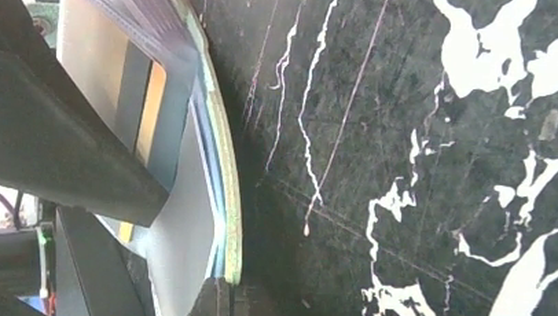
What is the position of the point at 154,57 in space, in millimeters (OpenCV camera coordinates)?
(-39, -31, 185)

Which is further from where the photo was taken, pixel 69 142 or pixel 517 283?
pixel 69 142

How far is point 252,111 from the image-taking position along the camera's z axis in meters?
0.16

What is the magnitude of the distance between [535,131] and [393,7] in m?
0.04

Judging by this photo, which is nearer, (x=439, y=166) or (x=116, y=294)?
(x=439, y=166)

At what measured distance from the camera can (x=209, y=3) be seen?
185 mm

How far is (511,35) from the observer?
87 mm

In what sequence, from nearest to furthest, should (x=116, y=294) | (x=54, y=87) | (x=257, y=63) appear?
(x=257, y=63)
(x=54, y=87)
(x=116, y=294)

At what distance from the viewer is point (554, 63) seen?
3.20 inches

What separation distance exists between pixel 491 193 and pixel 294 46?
66 millimetres

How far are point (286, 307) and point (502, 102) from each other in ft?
0.26

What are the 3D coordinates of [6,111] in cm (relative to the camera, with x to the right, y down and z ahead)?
(-8.9, -1.5, 19.0)

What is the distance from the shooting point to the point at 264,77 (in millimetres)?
155

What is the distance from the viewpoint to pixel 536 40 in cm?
8.4

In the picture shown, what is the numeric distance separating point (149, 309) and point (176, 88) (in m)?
0.12

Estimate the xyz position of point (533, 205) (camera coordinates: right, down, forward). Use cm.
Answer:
(3.5, 0.7, 8.4)

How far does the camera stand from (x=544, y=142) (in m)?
0.08

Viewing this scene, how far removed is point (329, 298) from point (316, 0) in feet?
0.21

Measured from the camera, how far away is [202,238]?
17.7cm

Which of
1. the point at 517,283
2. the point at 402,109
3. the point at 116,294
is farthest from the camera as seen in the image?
the point at 116,294

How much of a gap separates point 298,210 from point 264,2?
5.4cm

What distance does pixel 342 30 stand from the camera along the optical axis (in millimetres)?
124

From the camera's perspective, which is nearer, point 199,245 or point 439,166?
point 439,166
